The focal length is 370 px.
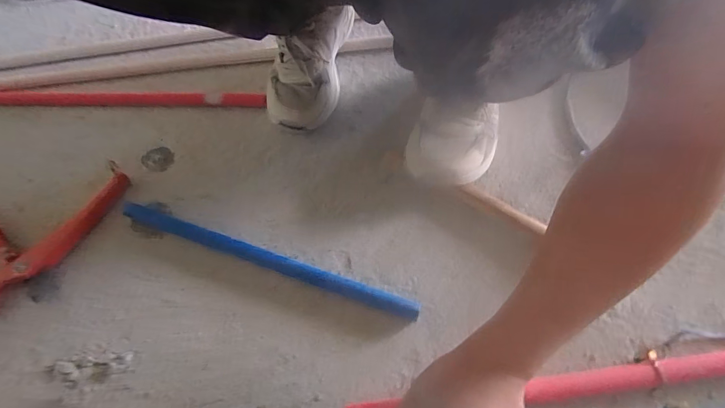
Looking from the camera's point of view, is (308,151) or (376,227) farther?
(308,151)

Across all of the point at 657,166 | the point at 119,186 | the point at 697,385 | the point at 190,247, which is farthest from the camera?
the point at 119,186

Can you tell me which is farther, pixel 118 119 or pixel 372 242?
pixel 118 119

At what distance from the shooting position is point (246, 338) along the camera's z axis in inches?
15.72

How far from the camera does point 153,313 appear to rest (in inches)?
16.56

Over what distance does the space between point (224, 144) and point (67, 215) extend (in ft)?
0.764

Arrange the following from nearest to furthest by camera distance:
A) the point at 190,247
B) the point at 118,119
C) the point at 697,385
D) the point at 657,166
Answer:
the point at 657,166
the point at 697,385
the point at 190,247
the point at 118,119

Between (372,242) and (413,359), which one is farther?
(372,242)

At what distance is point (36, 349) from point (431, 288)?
0.437 meters

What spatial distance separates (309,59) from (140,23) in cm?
48.6

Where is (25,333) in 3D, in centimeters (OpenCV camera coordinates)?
(-37.1, 14.3, 41.0)

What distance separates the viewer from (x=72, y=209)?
52.6cm

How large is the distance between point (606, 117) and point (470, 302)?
1.247 ft

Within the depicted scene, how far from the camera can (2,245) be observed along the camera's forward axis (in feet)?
1.545

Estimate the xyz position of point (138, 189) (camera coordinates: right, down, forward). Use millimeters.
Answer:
(-319, -21, 530)

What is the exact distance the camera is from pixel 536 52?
142 mm

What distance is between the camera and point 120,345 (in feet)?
1.310

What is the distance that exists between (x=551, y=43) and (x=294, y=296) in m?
0.359

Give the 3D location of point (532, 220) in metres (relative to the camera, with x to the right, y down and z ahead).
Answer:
(0.205, 0.020, 0.450)

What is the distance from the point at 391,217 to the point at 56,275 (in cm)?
41.6

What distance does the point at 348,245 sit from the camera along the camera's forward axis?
1.503 feet

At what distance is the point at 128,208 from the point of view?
0.485 metres

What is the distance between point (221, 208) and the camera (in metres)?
0.497
